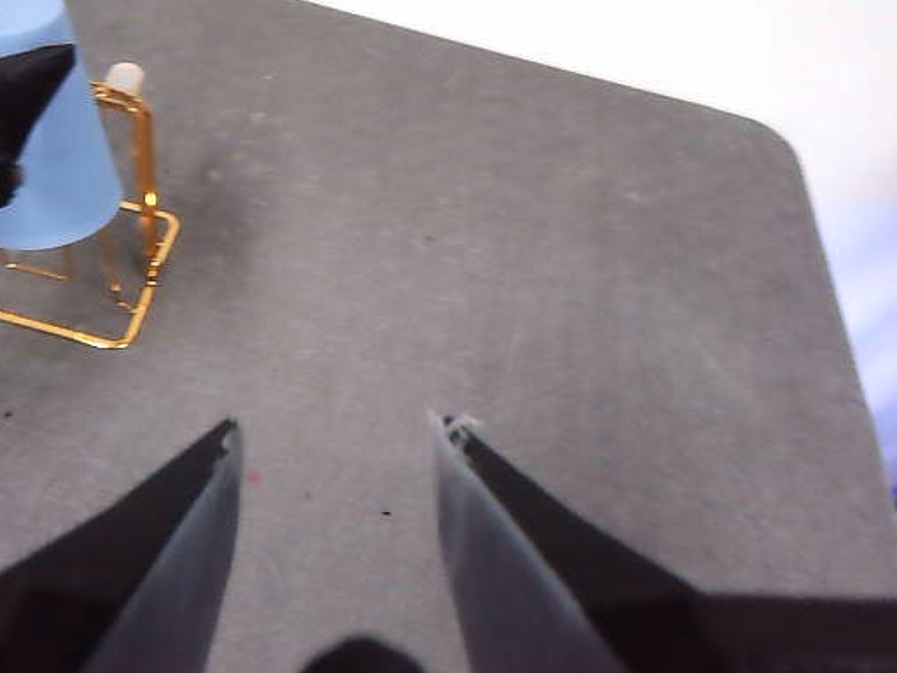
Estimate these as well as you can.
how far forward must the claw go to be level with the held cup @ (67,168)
Approximately 27.2 cm

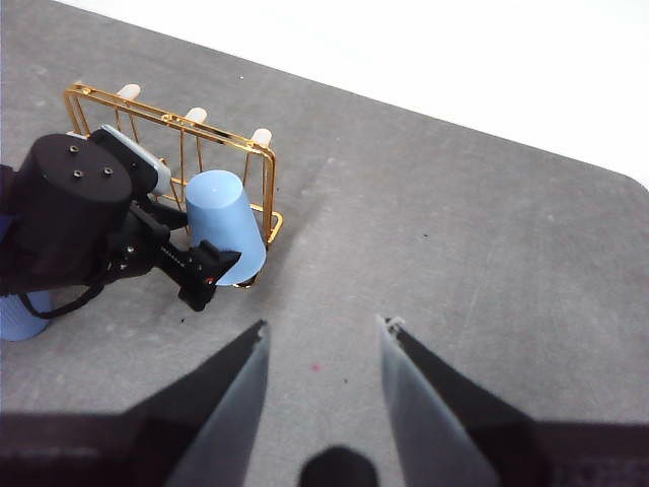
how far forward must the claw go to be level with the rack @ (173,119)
Approximately 36.0 cm

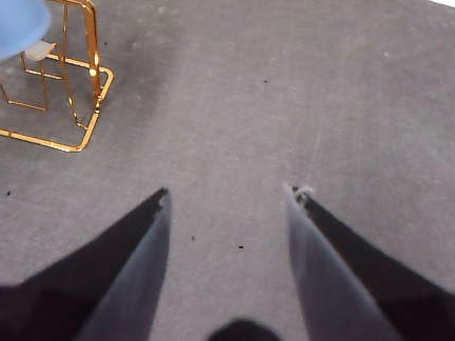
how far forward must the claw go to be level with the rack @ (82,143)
Approximately 36.8 cm

